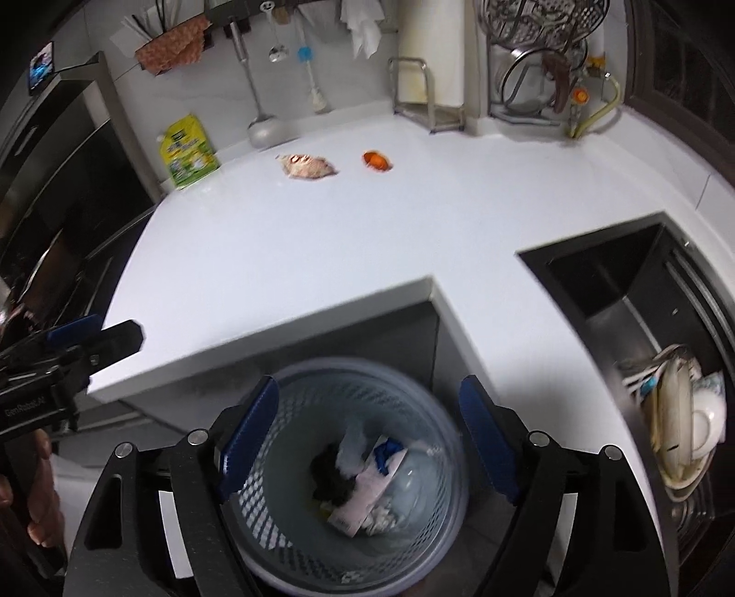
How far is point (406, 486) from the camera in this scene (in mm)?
421

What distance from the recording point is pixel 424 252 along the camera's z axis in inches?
11.01

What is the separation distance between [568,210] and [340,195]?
0.32m

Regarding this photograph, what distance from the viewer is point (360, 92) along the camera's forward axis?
557 millimetres

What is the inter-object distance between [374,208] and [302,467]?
0.41 metres

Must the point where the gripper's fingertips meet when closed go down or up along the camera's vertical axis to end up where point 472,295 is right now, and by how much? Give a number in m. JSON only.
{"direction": "up", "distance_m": 0.052}

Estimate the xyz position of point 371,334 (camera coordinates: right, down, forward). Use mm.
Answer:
(3, 25, 335)

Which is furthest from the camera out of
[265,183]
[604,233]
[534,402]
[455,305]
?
[265,183]

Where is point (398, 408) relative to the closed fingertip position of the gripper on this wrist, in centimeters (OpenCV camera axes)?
(3.3, 7.7, 19.2)

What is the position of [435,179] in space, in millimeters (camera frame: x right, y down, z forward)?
(95, -192, 365)

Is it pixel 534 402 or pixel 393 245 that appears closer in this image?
pixel 534 402

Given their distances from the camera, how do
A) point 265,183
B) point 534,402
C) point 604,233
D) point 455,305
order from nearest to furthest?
point 534,402, point 455,305, point 604,233, point 265,183

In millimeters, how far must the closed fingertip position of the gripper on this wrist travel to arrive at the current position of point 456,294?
147

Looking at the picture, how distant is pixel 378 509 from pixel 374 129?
753mm

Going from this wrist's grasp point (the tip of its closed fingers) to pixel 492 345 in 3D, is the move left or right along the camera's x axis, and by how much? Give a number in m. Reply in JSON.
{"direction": "right", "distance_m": 0.097}

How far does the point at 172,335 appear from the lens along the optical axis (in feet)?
0.87

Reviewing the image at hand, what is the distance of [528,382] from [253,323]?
0.816ft

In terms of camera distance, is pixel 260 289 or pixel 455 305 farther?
pixel 260 289

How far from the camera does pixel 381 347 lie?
365 millimetres

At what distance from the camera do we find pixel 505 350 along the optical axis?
205 mm

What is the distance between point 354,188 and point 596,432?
0.40 m

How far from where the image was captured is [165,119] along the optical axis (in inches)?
17.11

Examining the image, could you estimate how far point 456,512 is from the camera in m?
0.20

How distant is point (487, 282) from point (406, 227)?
113mm

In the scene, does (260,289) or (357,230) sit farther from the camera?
(357,230)

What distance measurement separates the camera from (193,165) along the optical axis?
0.54m

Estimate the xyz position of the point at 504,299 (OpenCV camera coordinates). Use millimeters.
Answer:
(121, -12, 232)
